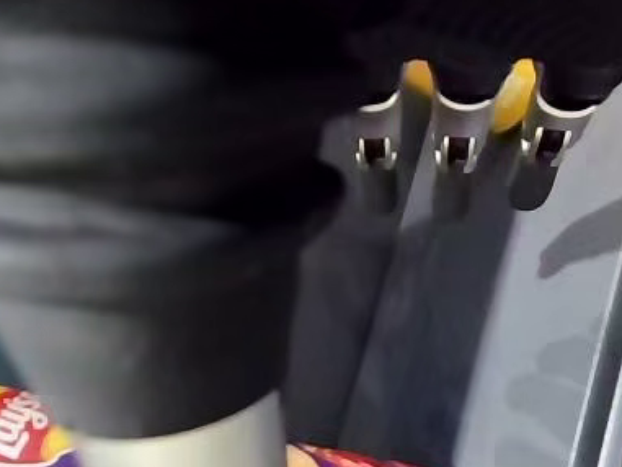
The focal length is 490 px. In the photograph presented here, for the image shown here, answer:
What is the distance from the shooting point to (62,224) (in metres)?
0.05

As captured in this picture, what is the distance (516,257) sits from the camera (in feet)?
0.75

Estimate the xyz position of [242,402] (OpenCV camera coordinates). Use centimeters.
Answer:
(-0.9, 2.2, 6.4)

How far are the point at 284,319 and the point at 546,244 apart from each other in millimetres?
181

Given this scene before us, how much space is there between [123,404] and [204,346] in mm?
12

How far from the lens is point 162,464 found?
63 millimetres

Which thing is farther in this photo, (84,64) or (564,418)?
(564,418)

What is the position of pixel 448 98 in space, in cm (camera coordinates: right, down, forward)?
(3.5, -3.4, 12.9)

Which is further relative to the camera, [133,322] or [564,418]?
[564,418]

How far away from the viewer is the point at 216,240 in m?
0.05

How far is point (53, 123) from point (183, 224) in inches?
0.53

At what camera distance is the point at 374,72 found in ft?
0.22

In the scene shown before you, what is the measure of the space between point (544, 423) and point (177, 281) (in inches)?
6.81

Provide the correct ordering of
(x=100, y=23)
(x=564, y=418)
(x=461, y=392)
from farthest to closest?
(x=461, y=392), (x=564, y=418), (x=100, y=23)

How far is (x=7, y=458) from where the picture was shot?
0.14m

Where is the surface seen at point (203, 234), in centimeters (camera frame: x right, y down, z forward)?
(-1.1, 0.0, 5.4)

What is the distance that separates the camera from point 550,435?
0.17 m

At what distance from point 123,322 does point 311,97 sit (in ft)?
0.10

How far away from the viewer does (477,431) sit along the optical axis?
0.684 ft

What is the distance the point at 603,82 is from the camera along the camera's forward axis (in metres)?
0.10

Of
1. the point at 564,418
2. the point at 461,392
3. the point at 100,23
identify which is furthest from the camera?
the point at 461,392

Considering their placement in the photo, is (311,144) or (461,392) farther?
(461,392)

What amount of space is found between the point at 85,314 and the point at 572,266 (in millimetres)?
187
